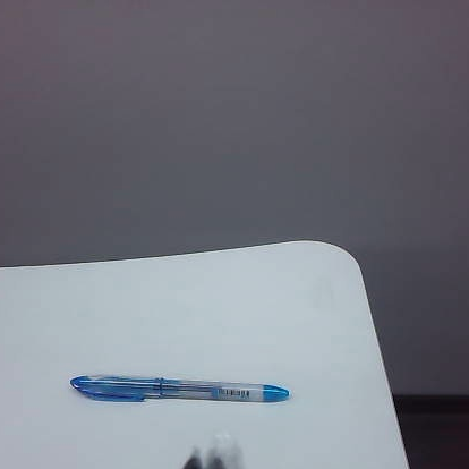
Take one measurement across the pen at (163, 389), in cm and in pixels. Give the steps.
True span: about 15.2 cm
Edges: (72, 387), (290, 393)
Apparent span = sqrt((290 - 72)^2 + (393 - 387)^2) = 218 px
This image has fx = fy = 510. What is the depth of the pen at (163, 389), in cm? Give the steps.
Distance = focal length * true span / apparent span = 510 * 15.2 / 218 = 35.6 cm
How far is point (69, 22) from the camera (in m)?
0.676
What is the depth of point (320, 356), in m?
0.376
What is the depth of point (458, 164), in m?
0.775
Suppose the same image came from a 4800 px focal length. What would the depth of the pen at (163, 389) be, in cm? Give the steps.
Distance = focal length * true span / apparent span = 4800 * 15.2 / 218 = 334.7 cm
